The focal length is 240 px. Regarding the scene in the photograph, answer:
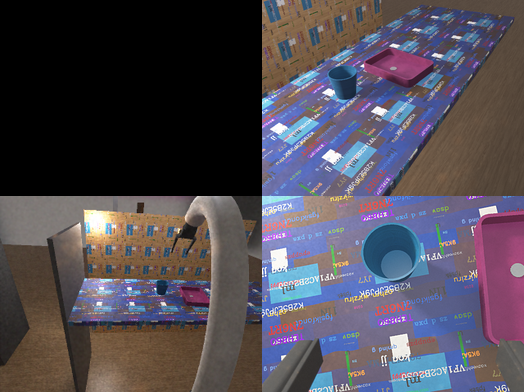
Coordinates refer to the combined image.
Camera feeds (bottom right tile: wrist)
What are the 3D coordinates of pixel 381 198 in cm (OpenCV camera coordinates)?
(-2.0, -17.4, 43.5)

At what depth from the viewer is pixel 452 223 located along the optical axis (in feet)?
1.350

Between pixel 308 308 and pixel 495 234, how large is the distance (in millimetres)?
348

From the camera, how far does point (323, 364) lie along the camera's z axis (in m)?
0.403

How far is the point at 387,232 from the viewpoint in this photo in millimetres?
359

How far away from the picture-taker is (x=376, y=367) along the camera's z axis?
1.283 ft

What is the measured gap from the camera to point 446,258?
1.324 ft

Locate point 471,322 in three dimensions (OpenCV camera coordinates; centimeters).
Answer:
(13.0, 4.8, 38.2)

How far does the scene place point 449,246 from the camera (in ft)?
1.332

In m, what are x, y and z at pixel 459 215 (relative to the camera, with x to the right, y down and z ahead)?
(0.118, -0.139, 0.412)

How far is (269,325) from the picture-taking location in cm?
42.5

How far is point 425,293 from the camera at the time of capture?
0.399m

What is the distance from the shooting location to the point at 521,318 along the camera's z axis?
371mm
